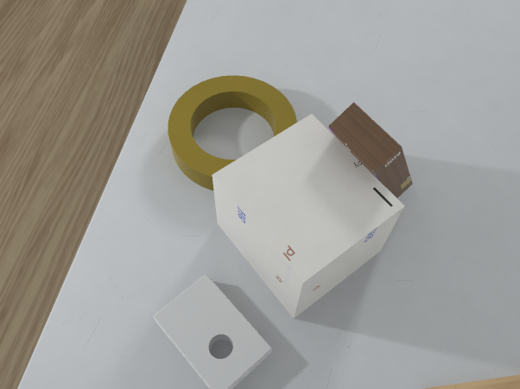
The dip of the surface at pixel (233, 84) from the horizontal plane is 0°.
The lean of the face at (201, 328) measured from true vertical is 90°.
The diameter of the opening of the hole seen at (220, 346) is 18 mm.
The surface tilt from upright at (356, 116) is 64°.
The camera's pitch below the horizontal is 61°.
